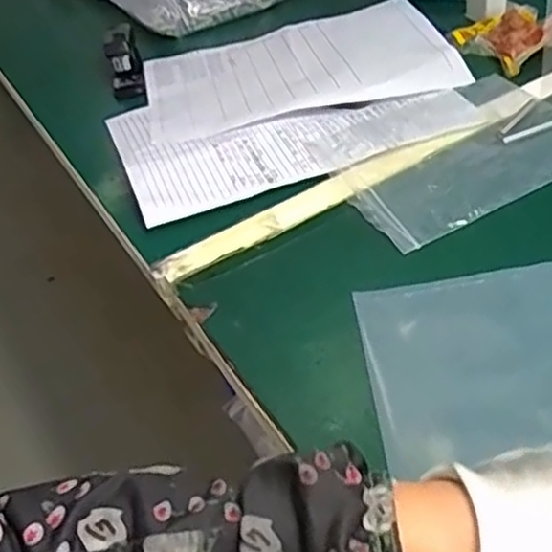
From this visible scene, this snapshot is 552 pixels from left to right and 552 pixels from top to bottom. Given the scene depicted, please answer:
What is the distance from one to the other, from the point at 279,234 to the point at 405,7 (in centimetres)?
38.8

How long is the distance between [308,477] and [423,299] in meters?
0.217

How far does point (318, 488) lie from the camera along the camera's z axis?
0.257 meters

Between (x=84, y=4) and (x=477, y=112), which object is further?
(x=84, y=4)

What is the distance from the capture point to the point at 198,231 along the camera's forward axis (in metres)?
0.537

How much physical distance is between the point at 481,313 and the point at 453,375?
47mm

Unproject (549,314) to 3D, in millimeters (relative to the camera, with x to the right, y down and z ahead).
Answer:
(168, 24, 428)

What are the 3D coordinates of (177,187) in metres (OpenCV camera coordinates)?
(-0.076, -0.069, 0.565)

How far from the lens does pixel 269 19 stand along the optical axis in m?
0.842

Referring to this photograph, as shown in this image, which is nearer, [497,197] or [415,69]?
[497,197]

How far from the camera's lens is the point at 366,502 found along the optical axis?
26.1 cm

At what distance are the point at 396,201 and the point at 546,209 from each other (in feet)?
0.359

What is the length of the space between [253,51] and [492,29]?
256mm

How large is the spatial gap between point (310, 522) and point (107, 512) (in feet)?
0.253

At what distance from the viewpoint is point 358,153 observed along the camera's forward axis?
22.43 inches

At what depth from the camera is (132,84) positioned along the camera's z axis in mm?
737

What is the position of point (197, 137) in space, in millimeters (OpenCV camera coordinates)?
(-67, -120, 622)

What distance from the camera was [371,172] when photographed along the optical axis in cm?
56.1

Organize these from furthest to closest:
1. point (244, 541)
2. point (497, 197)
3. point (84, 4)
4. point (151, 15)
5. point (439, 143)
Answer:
point (84, 4), point (151, 15), point (439, 143), point (497, 197), point (244, 541)

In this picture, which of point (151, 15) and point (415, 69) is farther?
point (151, 15)

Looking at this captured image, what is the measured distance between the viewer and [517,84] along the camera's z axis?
627mm

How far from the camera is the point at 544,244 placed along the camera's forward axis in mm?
473

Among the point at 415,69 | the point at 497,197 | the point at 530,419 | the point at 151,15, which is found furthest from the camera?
the point at 151,15
